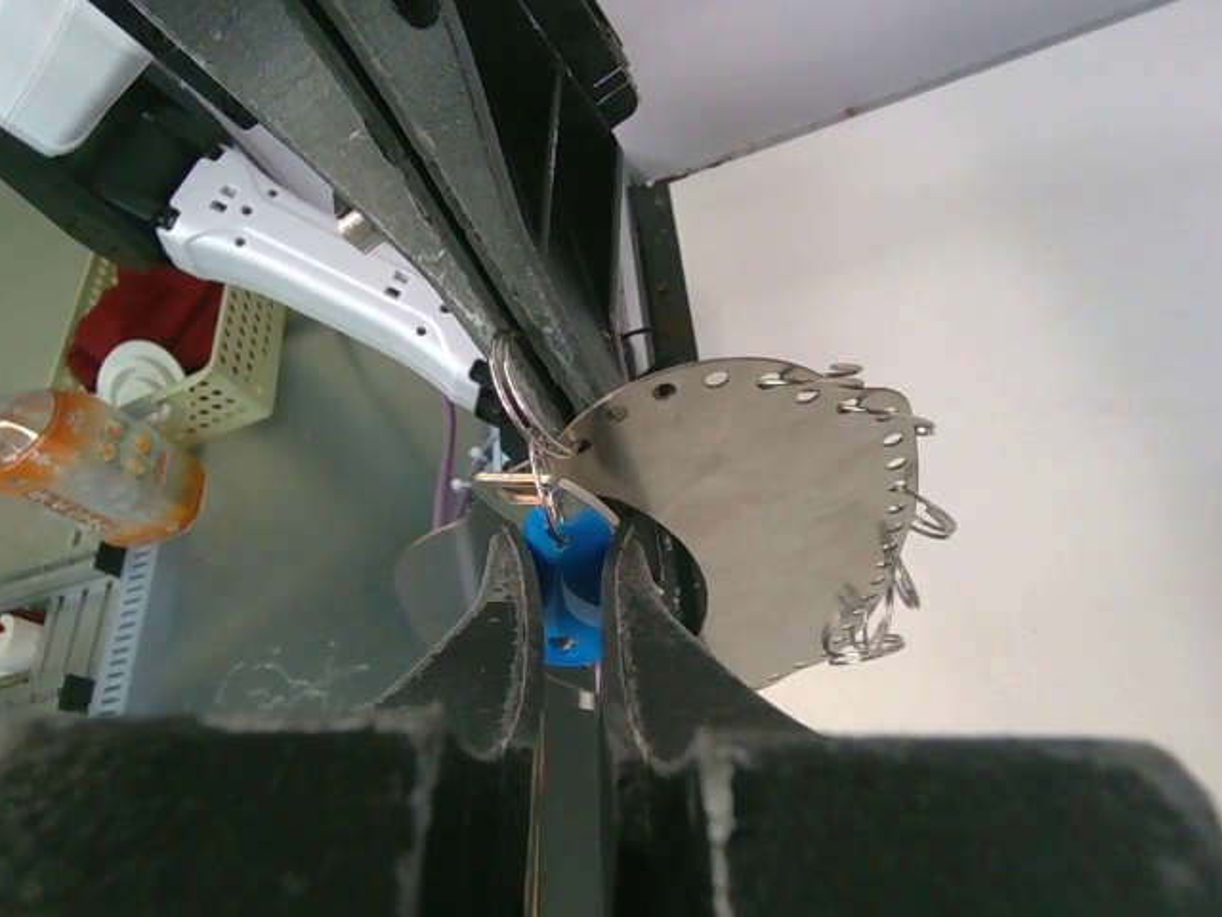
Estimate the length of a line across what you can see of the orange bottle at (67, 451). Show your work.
Actual span ≈ 9.0 cm
Edge pixels: (42, 504), (94, 398)
Span in pixels = √((94 − 42)² + (504 − 398)²) = 118 px
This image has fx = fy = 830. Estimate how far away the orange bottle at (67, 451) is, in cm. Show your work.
Depth = focal length × actual span ÷ span in pixels = 830 × 9.0 ÷ 118 = 63.3 cm
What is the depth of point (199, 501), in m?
0.72
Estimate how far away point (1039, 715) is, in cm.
41.3
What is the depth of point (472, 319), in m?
0.14
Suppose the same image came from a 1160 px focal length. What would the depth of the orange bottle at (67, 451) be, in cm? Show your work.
Depth = focal length × actual span ÷ span in pixels = 1160 × 9.0 ÷ 118 = 88.5 cm
